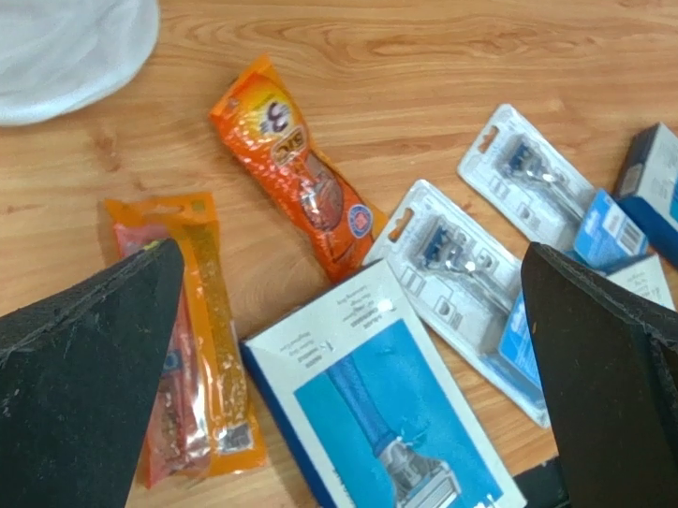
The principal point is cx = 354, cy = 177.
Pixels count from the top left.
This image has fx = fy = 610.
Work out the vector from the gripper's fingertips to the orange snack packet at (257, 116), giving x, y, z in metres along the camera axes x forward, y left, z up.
[0.260, 0.065, 0.060]
